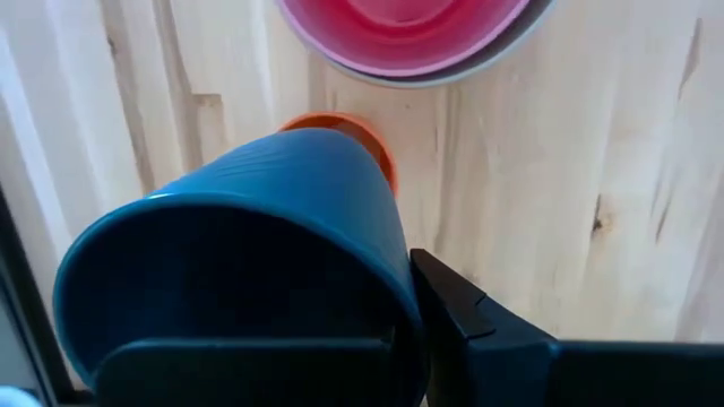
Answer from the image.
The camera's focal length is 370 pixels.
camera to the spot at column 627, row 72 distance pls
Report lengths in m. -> 0.268 m
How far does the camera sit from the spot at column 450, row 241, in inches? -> 12.6 in
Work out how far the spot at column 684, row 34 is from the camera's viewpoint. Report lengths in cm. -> 25.8 cm
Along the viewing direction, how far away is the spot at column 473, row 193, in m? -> 0.306 m
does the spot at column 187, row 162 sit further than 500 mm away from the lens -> no
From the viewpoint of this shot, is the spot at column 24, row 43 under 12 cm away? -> no
